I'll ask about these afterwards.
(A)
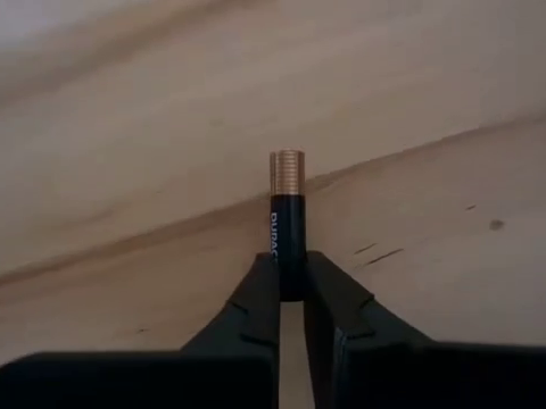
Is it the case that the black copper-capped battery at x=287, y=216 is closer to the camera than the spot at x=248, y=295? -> no
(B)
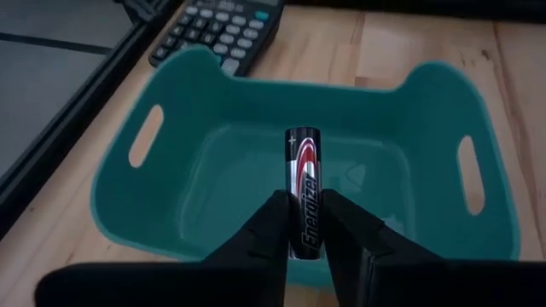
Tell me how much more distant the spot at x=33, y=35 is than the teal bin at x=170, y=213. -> 164.0 cm more distance.
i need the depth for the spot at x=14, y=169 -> The spot at x=14, y=169 sits about 22.8 cm away.
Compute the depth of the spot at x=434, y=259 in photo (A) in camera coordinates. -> Roughly 12.1 cm.
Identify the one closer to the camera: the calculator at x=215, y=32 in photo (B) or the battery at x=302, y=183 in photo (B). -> It looks like the battery is nearer.
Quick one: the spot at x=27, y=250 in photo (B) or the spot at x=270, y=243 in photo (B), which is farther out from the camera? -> The spot at x=27, y=250 in photo (B) is farther.
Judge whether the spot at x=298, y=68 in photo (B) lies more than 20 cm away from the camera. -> yes
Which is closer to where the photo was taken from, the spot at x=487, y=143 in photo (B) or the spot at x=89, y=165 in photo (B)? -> Looks like the spot at x=487, y=143 in photo (B).
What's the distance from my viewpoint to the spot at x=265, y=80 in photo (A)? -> Its depth is about 13.5 cm.
